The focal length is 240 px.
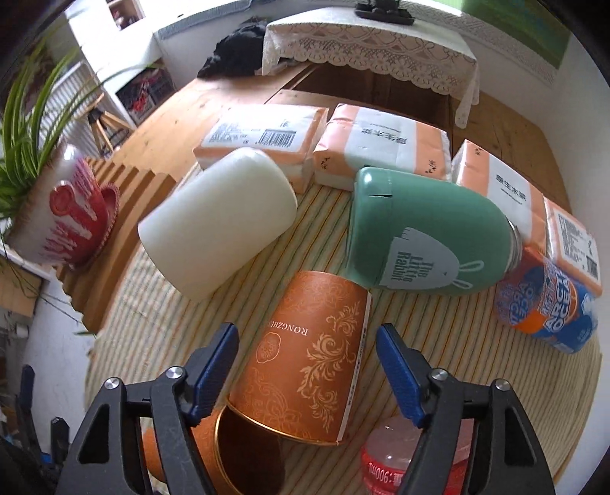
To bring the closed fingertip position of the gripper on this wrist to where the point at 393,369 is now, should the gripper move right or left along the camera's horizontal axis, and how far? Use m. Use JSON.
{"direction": "right", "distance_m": 0.036}

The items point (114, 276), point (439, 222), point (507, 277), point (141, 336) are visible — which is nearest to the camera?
point (439, 222)

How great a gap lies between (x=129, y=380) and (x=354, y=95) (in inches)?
49.77

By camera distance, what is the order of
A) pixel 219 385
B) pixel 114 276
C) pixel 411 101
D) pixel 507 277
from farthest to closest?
pixel 411 101 > pixel 114 276 > pixel 507 277 > pixel 219 385

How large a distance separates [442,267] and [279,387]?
0.102 m

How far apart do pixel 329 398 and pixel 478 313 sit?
0.483 feet

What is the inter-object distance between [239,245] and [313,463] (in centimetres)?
16.8

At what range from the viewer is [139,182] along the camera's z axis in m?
0.274

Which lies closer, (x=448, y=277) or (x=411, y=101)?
(x=448, y=277)

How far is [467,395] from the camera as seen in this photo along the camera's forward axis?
6.1 centimetres

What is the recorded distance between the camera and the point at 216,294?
7.03 inches

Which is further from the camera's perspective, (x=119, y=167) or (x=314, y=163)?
(x=119, y=167)

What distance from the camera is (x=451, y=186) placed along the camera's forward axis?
114 mm

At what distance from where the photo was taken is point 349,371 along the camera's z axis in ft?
0.345

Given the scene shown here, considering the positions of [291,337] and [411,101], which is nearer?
[291,337]

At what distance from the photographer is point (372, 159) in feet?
0.513

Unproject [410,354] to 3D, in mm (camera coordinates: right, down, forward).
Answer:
(43, 37, 85)

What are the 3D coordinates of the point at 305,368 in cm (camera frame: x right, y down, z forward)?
(0.0, 4.8, 10.0)

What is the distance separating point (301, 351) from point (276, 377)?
0.057ft

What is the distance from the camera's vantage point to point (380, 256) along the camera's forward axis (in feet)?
0.381

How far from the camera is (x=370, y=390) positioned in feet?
0.477

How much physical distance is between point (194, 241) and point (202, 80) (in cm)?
141.1

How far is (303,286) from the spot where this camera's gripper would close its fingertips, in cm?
2.4

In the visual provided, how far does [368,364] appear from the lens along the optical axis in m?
0.152

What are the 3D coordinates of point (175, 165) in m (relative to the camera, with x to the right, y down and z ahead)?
(-0.454, -0.339, 0.676)

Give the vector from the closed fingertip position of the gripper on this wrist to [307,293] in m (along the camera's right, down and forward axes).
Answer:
(0.000, -0.021, -0.007)

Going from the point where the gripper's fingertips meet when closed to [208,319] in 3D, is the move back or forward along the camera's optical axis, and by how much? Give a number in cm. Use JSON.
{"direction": "forward", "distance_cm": 4.3}
